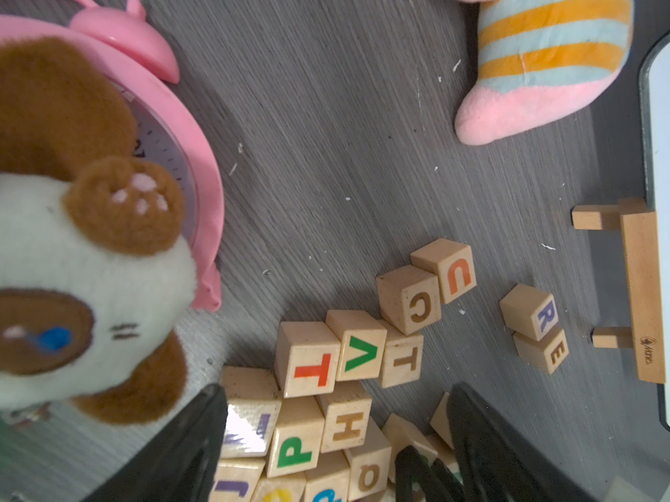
(1) How far above or below the gripper's pointing line is the pink alarm clock at pixel <183, 130> in the wrist camera image? Reply in plain English.
Solution: A correction of 0.076 m up.
(2) Give the lateral move that would center the gripper on the brown-and-white plush cat at pixel <52, 260>. Reply in plain English.
Solution: 0.067 m to the left, approximately.
(3) So is the pink alarm clock at pixel <183, 130> left of the fingers, or right of them? Reply in plain English.
Solution: Left, that's it.
(4) Along the viewing direction, how far away is the brown-and-white plush cat at pixel <52, 260>? Reply in plain English.
Solution: I'd say 0.068 m.
(5) up or down in the picture so the gripper points at the brown-and-white plush cat at pixel <52, 260>
Reply in plain English.
Solution: Head up to aim at the brown-and-white plush cat at pixel <52, 260>.
